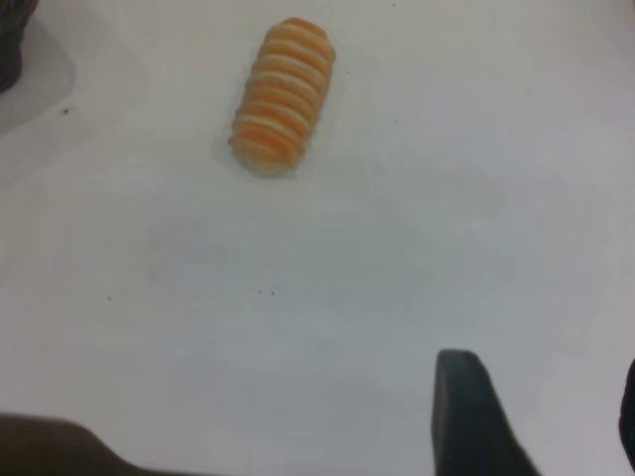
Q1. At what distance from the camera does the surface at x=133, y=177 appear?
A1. Approximately 47.3 centimeters.

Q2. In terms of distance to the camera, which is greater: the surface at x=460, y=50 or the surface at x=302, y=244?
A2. The surface at x=460, y=50.

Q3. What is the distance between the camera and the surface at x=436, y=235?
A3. Approximately 47.2 centimeters.

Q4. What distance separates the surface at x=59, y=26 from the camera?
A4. Approximately 53.4 centimeters.

